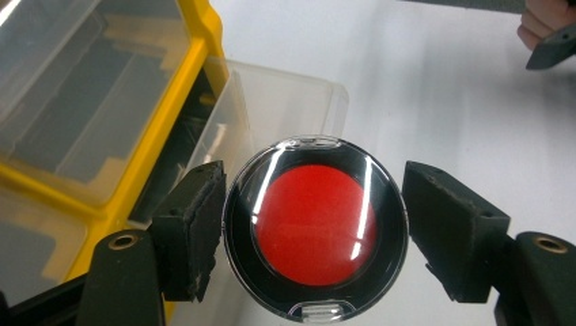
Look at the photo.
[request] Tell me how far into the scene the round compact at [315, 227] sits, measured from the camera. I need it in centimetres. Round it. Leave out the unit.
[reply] 8
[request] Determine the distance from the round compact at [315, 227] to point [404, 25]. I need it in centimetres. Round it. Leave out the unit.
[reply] 36
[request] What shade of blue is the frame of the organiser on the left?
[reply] The organiser's frame isn't blue; it is yellow.
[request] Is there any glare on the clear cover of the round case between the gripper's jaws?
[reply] Yes, bright streaks of reflected light show on its clear cover.
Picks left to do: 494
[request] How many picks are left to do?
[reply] 494 picks
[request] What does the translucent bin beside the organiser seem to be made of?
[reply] It seems to be made of translucent plastic.
